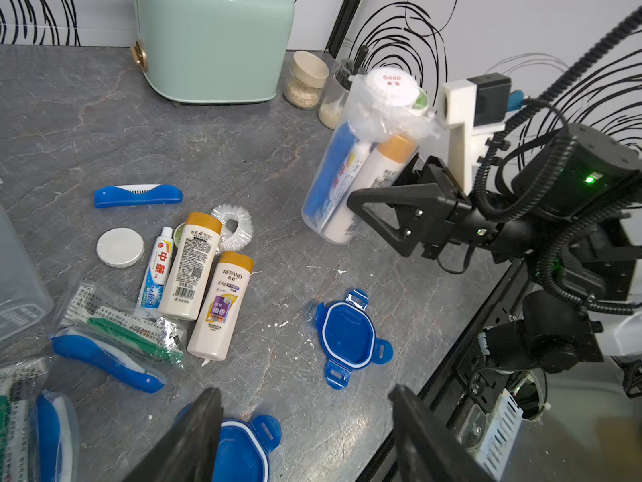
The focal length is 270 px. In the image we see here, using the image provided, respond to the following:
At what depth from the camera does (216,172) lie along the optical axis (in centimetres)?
41.0

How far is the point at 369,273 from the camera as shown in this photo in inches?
17.38

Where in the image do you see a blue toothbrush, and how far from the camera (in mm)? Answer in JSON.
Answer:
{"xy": [106, 360], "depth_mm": 237}

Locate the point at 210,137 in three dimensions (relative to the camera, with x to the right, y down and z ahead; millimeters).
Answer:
(-185, -161, 440)

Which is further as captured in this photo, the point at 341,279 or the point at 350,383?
the point at 341,279

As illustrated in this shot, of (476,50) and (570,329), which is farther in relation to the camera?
(476,50)

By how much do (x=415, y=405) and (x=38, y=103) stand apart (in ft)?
1.756

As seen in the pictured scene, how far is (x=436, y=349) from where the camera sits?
1.386 feet

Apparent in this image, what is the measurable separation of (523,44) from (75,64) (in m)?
0.791

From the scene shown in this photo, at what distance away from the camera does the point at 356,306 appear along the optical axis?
39.6 cm

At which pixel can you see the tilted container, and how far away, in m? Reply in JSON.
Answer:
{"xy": [328, 187], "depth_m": 0.265}

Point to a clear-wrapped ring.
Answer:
(232, 225)

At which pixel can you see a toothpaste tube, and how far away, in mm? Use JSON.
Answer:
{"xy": [158, 272], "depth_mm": 295}

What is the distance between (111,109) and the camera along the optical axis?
38.6 centimetres

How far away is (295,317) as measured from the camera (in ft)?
1.155

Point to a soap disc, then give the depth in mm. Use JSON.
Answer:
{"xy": [395, 85], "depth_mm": 226}

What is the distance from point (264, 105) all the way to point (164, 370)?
474mm

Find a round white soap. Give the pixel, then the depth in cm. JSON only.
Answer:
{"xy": [120, 248], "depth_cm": 29.1}

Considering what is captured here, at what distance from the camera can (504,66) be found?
0.576m

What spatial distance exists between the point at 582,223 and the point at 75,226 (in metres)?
0.512

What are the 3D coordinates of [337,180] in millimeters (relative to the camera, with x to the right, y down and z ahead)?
(14, -53, 257)

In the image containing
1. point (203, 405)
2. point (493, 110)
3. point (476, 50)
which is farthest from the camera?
point (476, 50)

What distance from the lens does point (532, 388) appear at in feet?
1.506
